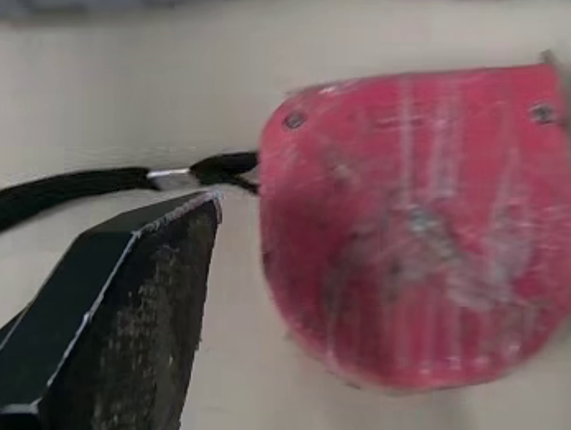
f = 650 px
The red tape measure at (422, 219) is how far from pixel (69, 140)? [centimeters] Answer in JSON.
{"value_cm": 8.0}
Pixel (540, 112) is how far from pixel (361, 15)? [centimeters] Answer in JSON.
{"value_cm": 5.0}
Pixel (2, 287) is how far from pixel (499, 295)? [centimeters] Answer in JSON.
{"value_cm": 9.7}
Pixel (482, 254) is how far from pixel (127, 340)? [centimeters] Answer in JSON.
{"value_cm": 6.7}
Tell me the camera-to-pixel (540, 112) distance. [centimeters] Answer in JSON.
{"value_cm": 12.2}
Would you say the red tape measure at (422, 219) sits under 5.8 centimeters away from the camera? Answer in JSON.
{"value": false}
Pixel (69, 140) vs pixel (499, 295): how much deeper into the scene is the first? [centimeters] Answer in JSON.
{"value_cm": 3.7}
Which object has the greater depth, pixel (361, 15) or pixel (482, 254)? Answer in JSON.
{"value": "pixel (361, 15)"}
